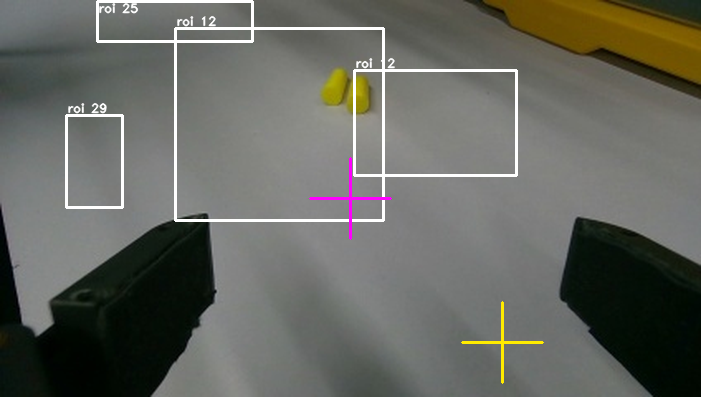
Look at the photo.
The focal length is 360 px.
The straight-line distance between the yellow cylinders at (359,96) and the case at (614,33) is 140mm.
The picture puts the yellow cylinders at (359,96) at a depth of 196mm.
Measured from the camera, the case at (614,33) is 190mm away.
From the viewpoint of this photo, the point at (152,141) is 213mm away.
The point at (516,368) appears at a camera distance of 119mm.
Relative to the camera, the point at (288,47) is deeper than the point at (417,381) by 133mm.
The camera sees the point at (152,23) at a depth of 304mm.
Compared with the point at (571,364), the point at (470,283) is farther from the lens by 20mm.
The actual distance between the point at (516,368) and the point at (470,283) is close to 32mm.
